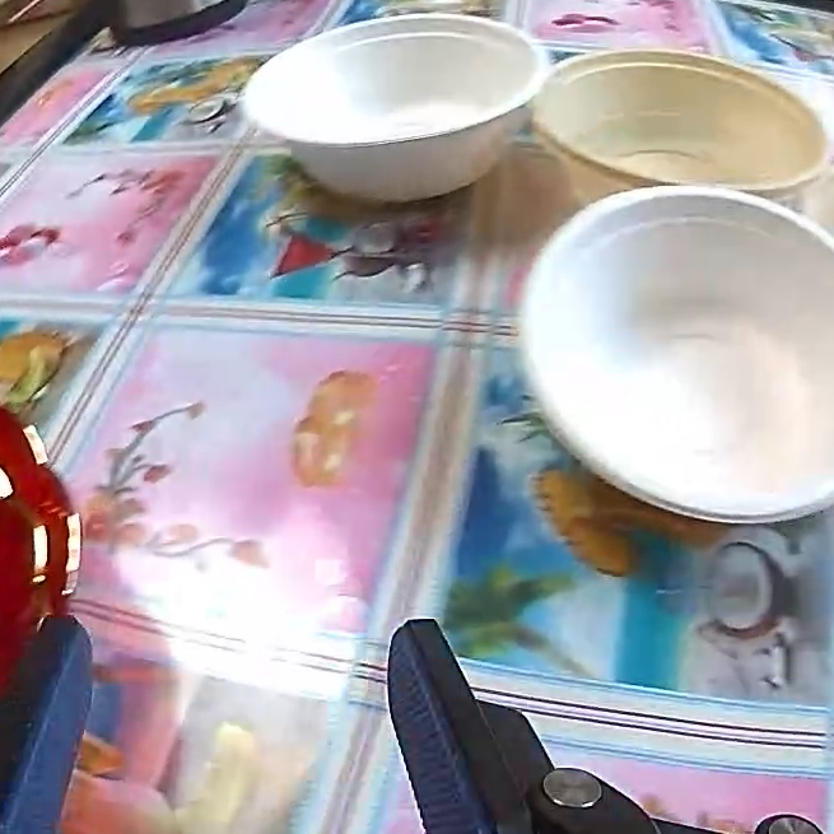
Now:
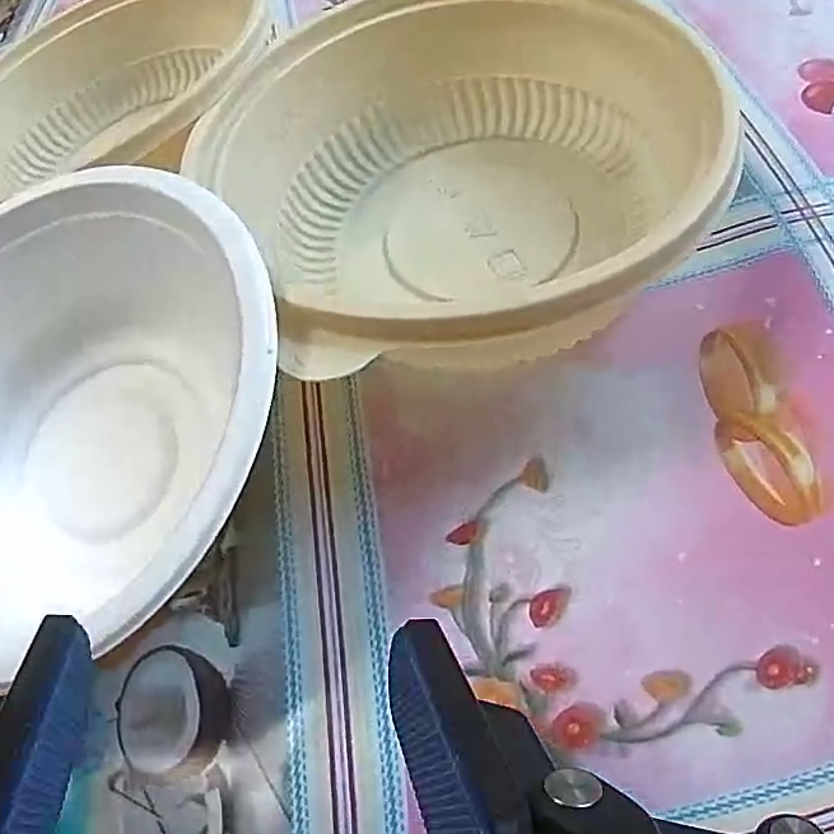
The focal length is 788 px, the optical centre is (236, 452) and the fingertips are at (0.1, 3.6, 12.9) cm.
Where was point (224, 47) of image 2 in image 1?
[756, 140]
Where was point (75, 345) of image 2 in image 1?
[693, 310]
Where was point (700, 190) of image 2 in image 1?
out of view
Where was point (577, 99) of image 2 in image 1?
out of view
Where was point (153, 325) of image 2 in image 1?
[760, 321]
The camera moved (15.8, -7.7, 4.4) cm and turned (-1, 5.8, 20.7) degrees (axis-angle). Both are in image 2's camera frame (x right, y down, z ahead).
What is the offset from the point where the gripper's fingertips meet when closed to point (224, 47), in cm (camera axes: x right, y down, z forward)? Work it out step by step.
In image 1: (756, 140)
Lens distortion: too large to triangulate
Estimated depth: about 28.3 cm
Right of the camera: about -0.5 cm
Down from the camera: about -16.0 cm
Offset = (right, down, depth) - fingertips = (-0.5, -16.0, 28.3) - (0.1, 3.6, 12.9) = (-0.6, -19.6, 15.4) cm
Between the fingers? no
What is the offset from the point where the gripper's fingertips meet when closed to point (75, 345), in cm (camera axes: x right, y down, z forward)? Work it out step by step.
In image 1: (693, 310)
Lens distortion: too large to triangulate
Estimated depth: about 22.3 cm
Right of the camera = (x - centre x) * depth / focal length = (75 - 236) * 22.3 / 788 = -4.6 cm
Down from the camera = (y - centre y) * depth / focal length = (345 - 452) * 22.3 / 788 = -3.0 cm
Offset = (right, down, depth) - fingertips = (-4.6, -3.0, 22.3) - (0.1, 3.6, 12.9) = (-4.7, -6.6, 9.4) cm
Between the fingers? no
